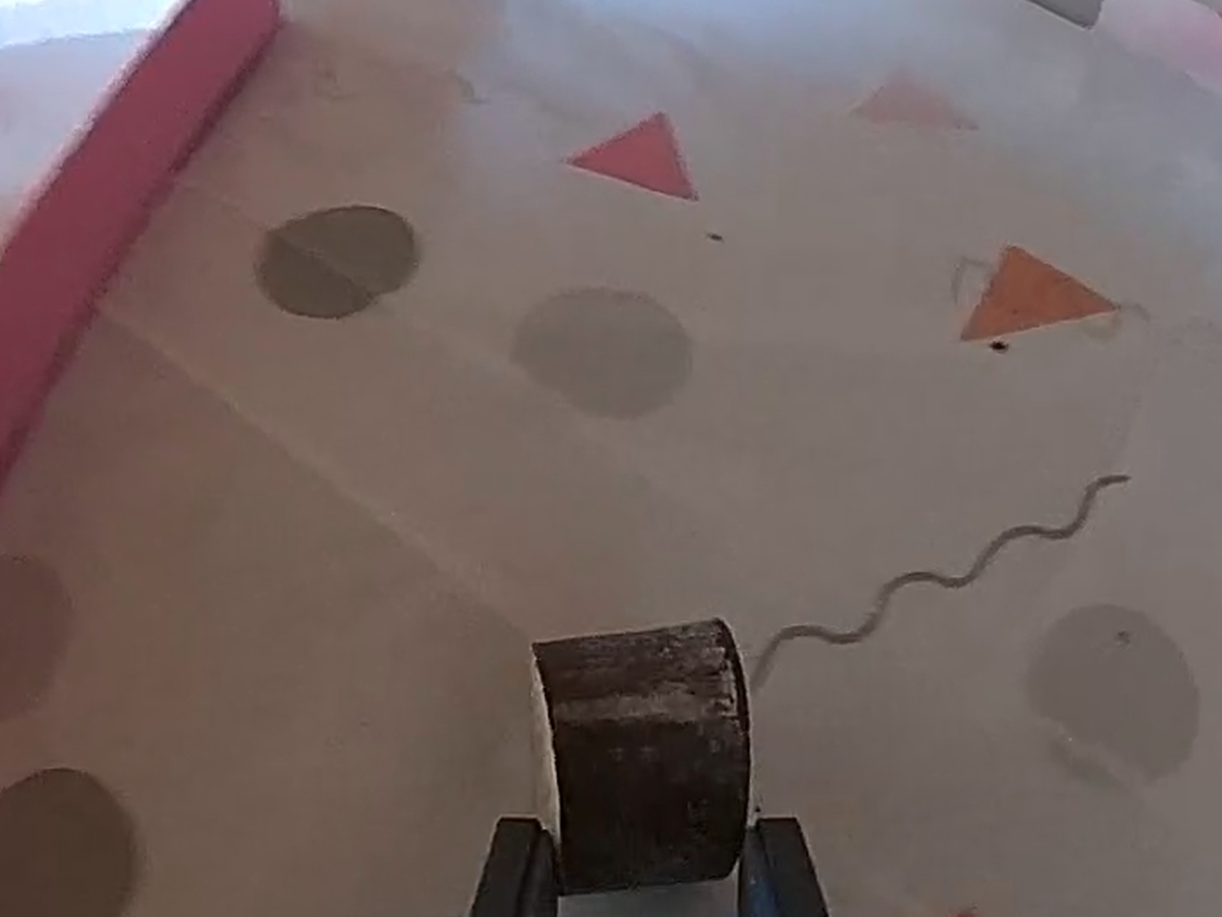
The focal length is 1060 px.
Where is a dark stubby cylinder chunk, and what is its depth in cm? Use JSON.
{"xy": [643, 752], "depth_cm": 12.1}
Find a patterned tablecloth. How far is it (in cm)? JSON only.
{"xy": [1014, 433], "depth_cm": 18.0}
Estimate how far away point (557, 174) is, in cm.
20.5
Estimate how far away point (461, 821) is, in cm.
14.4
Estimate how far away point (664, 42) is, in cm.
22.6
